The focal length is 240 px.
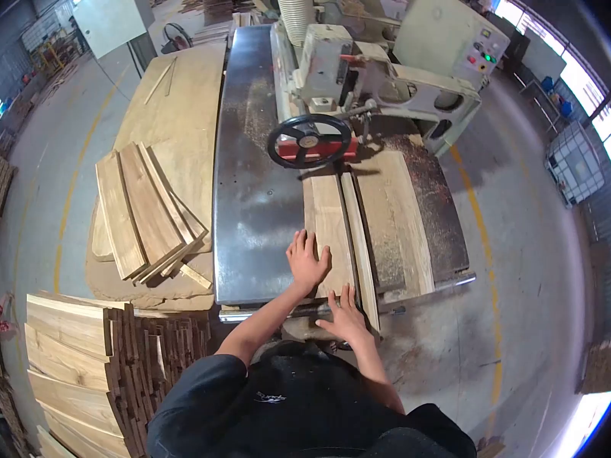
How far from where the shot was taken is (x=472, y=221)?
6.103 ft

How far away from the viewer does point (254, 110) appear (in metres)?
0.861

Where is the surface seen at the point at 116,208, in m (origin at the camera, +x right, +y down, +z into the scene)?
(-0.626, -0.070, 0.591)

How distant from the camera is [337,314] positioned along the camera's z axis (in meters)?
0.558

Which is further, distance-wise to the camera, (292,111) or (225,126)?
(225,126)

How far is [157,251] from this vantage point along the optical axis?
58.5 centimetres

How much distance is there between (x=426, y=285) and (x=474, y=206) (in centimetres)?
180.7

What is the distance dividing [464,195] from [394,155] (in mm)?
1659

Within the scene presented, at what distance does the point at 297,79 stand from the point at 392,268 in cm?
64.9

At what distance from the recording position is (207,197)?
2.405 ft

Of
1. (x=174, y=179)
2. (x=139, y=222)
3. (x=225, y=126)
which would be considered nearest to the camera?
(x=139, y=222)

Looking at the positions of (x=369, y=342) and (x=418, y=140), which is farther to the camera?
(x=418, y=140)

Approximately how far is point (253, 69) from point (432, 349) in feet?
7.005

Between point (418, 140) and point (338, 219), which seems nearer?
point (338, 219)

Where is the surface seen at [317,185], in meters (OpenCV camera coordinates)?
(0.039, -0.139, 0.736)

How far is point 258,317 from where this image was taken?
455 millimetres

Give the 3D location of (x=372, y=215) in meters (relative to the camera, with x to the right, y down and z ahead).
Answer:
(0.224, -0.044, 0.758)

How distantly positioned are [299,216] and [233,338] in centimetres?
43.0

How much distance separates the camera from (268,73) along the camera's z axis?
95.0 cm

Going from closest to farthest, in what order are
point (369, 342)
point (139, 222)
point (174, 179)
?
point (369, 342)
point (139, 222)
point (174, 179)

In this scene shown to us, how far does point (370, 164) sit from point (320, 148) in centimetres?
20.6

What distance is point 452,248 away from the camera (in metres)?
0.745

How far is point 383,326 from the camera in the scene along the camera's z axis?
1.457 metres
